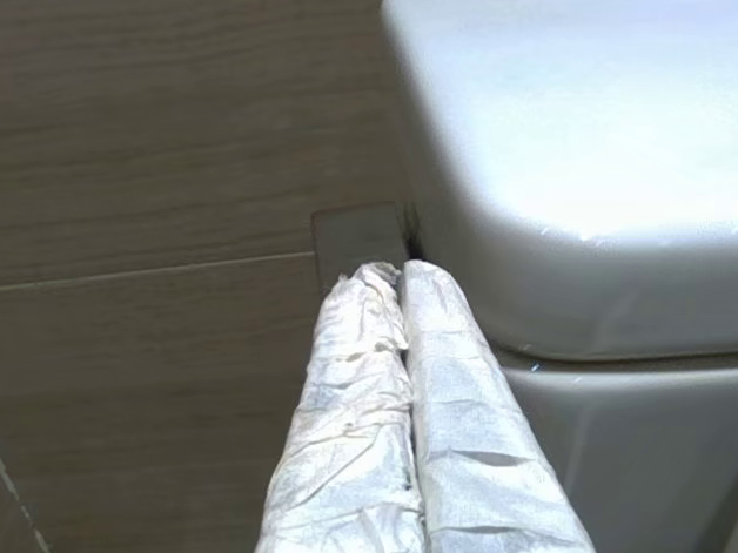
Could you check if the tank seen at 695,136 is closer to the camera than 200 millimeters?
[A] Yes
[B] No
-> [A] Yes
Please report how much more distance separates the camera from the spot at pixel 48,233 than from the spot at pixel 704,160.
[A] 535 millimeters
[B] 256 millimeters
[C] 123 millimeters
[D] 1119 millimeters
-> [B] 256 millimeters
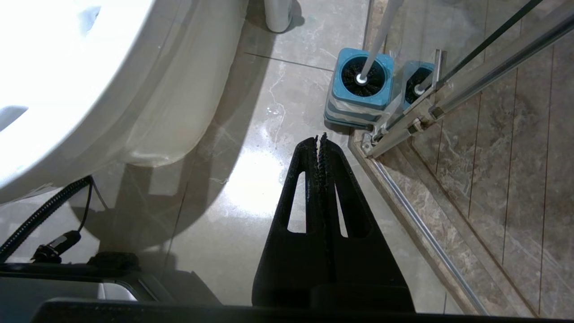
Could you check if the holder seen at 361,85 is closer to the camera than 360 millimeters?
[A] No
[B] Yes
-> [A] No
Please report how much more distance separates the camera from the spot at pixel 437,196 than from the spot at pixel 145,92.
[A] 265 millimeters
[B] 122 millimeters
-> [A] 265 millimeters
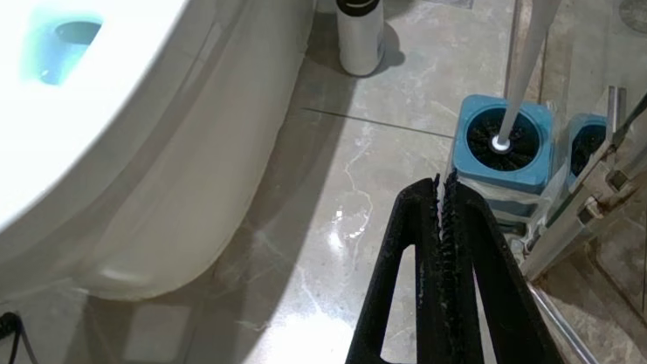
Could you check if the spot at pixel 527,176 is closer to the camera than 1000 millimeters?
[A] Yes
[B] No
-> [A] Yes
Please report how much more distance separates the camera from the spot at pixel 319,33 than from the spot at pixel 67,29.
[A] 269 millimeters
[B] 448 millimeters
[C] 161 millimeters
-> [A] 269 millimeters
